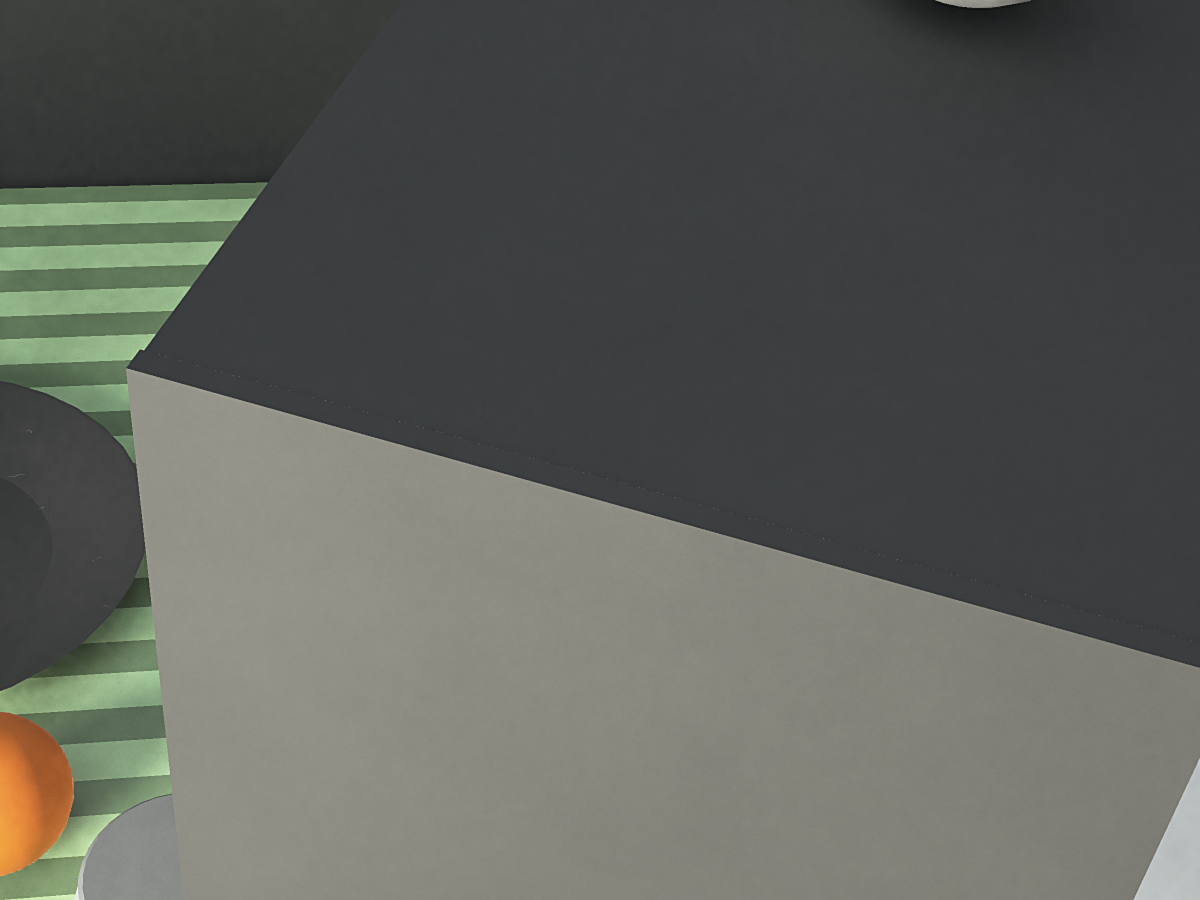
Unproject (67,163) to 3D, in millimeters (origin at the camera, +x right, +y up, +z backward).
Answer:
(-352, 189, -1339)

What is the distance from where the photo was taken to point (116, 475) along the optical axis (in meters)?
1.113

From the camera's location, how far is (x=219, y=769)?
0.429 metres

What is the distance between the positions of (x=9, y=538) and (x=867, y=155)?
2.558 ft

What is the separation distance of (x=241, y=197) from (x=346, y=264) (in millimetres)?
978

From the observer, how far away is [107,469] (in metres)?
1.117

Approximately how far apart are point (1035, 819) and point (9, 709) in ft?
2.491

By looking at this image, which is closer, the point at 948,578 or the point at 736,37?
the point at 948,578

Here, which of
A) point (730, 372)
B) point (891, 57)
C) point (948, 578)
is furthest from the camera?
point (891, 57)

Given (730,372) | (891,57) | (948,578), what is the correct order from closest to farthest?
(948,578)
(730,372)
(891,57)

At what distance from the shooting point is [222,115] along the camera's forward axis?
133.1cm

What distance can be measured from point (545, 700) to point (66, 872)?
639 millimetres

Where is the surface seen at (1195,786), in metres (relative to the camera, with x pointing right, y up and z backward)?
(0.636, -0.359, -2.167)

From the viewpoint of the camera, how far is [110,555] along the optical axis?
42.35 inches

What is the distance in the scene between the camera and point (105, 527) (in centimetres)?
109.2

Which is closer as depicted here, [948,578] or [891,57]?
[948,578]

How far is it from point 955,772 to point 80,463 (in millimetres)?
843

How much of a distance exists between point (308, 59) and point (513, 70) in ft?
2.991

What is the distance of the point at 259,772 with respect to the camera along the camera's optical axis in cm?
42.5

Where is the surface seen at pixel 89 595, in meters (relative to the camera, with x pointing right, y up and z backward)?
(-0.266, -0.076, -1.055)

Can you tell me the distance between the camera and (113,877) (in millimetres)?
798

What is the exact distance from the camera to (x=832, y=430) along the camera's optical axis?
35.9 centimetres

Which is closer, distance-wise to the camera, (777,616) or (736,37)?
(777,616)
